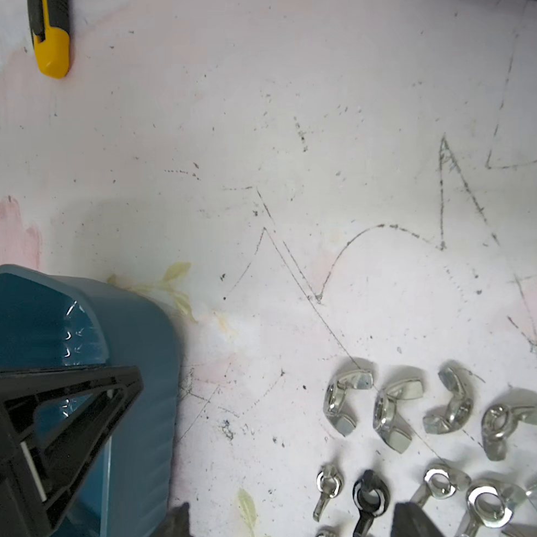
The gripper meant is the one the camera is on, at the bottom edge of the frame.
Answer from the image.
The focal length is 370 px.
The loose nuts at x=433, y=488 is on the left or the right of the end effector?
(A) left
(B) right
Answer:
(B) right
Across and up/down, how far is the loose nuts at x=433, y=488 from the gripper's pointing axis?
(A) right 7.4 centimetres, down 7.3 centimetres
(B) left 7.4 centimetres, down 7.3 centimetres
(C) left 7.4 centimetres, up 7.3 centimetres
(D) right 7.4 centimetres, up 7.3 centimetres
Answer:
(A) right 7.4 centimetres, down 7.3 centimetres
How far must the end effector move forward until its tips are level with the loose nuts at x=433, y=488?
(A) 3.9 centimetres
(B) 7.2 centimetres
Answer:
(B) 7.2 centimetres
